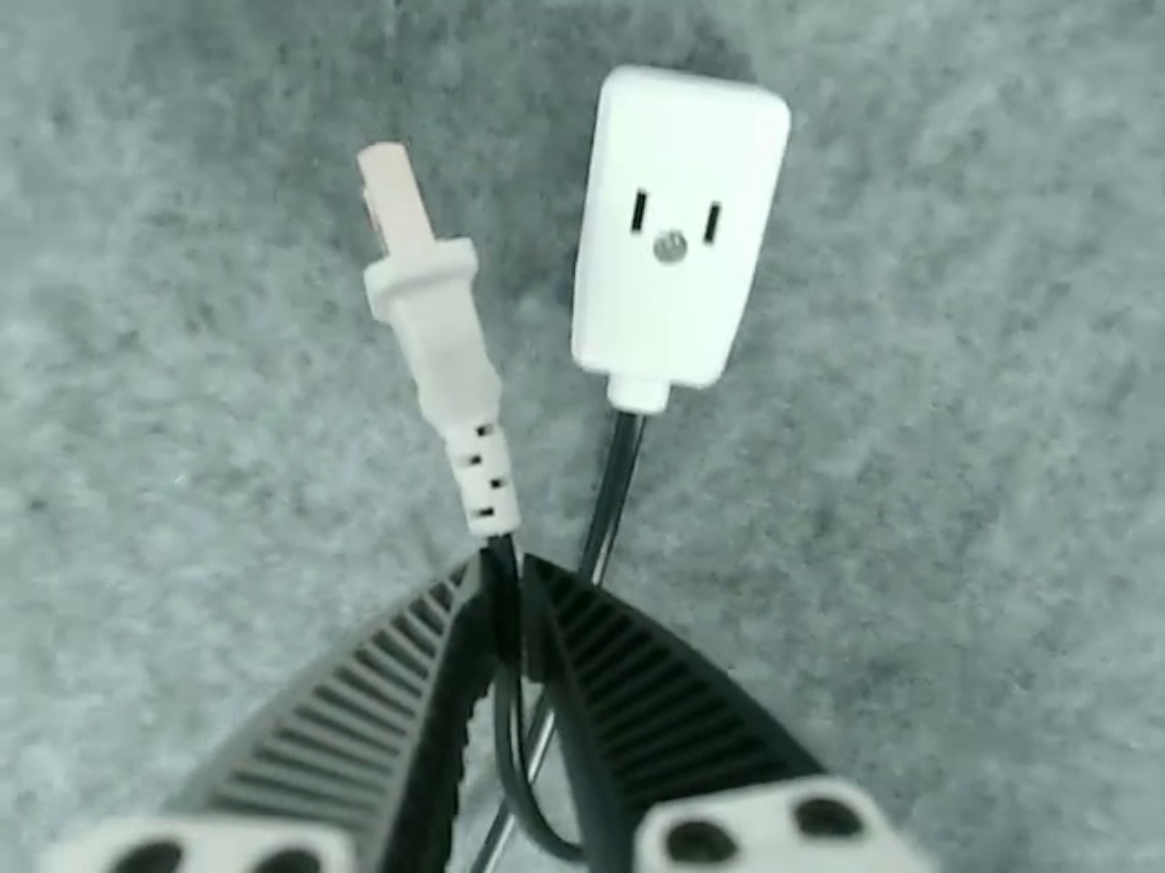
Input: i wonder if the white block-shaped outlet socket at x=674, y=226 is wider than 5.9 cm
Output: no
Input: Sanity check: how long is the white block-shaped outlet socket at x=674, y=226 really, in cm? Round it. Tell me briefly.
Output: Estimated 6 cm.
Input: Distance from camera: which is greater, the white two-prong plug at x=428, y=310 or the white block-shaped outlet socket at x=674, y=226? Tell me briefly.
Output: It would be the white block-shaped outlet socket.
